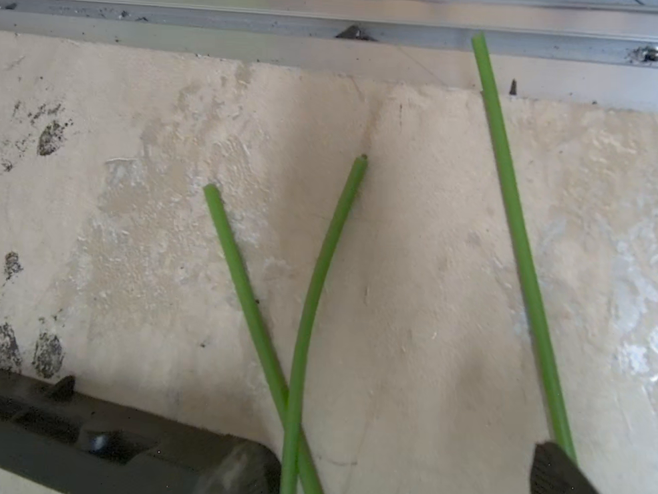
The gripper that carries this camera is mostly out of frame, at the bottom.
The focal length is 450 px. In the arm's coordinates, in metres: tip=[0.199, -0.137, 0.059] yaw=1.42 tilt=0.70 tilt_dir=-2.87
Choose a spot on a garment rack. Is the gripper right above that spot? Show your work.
Garment rack: pixel (35, 416)
Going straight down, the gripper lands at: (451, 410)
Error right in the image ≈ -0.156 m
Error up in the image ≈ -0.011 m
Image right, in the arm's axes = (cos(yaw), sin(yaw)) = (cos(1.42), sin(1.42)) = (0.150, 0.989)
Image up, in the arm's axes = (-sin(yaw), cos(yaw)) = (-0.989, 0.150)
Move = error right · image right + error up · image up = -0.156 · (0.150, 0.989) + (-0.011) · (-0.989, 0.150) = (-0.013, -0.156) m
Goal = tip + move = (0.199, -0.137) + (-0.013, -0.156) = (0.186, -0.293) m
Length of the move = √((-0.013)² + (-0.156)²) = 0.157 m
Lined up (within 0.02 m)? 0.157 ≥ 0.02, so no
